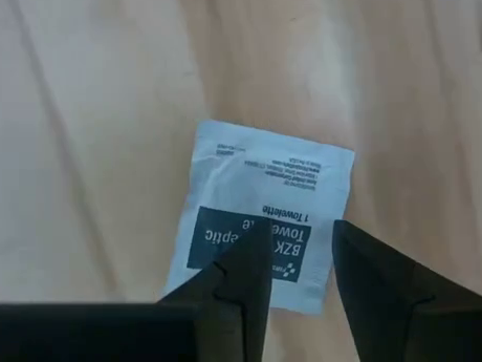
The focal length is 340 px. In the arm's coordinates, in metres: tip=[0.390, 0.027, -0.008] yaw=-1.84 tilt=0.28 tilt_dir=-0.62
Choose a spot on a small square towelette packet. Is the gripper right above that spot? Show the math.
Small square towelette packet: pixel (272, 188)
Where the gripper would land: (302, 232)
Offset right in the image ~ -0.011 m
Offset up in the image ~ 0.016 m
Image right, in the arm's axes = (cos(yaw), sin(yaw)) = (cos(-1.84), sin(-1.84)) = (-0.266, -0.964)
Image up, in the arm's axes = (-sin(yaw), cos(yaw)) = (0.964, -0.266)
Move = offset right * image right + offset up * image up = -0.011 * (-0.266, -0.964) + 0.016 * (0.964, -0.266) = (0.018, 0.006) m
Goal = tip + move = (0.390, 0.027) + (0.018, 0.006) = (0.408, 0.033) m
Length of the move = sqrt(0.018**2 + 0.006**2) = 0.019 m
Lined up (within 0.02 m)? 0.019 < 0.02, so yes
